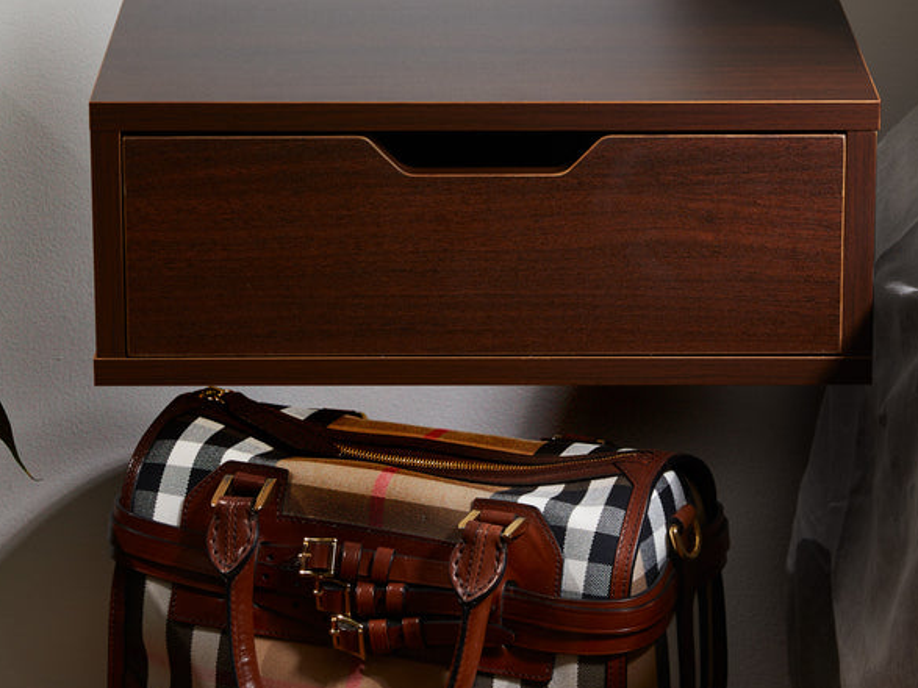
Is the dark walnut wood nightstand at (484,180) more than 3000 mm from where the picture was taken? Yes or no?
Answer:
No.
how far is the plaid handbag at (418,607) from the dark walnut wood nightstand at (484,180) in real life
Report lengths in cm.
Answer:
Approximately 26.2 cm.
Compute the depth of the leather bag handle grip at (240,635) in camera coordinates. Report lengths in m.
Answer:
Approximately 1.755 m.
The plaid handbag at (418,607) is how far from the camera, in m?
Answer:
Approximately 1.741 m.
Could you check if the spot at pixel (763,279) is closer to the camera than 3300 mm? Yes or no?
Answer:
Yes.
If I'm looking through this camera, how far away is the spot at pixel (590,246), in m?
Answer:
Approximately 1.654 m.
